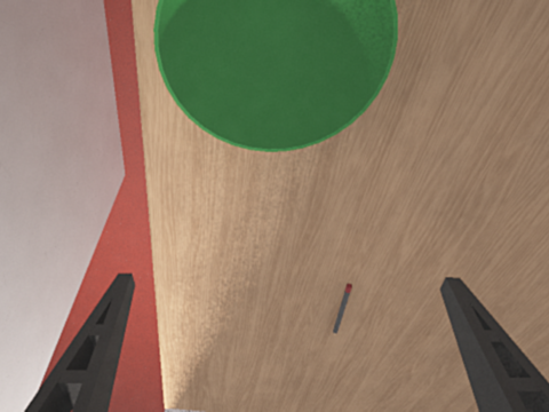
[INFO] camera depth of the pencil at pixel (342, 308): 56.8 centimeters.
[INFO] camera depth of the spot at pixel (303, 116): 34.4 centimeters.
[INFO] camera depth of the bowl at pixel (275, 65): 34.0 centimeters.
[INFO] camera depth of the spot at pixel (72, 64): 82.6 centimeters.
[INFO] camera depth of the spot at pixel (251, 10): 31.1 centimeters.
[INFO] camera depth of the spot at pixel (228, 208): 45.3 centimeters.
